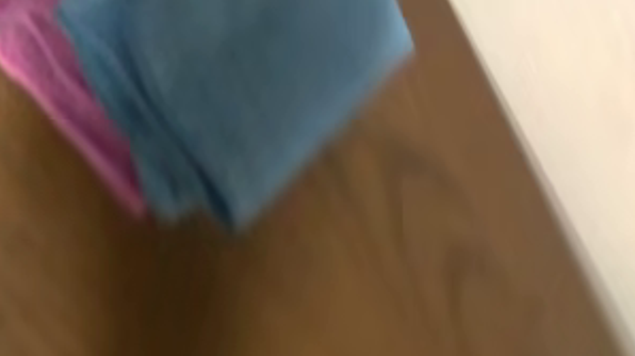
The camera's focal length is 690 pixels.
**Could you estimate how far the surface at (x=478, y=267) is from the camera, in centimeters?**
It's 46.5 cm away.

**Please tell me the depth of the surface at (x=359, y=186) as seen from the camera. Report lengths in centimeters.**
The depth is 39.9 cm.

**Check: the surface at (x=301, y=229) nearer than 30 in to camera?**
Yep.

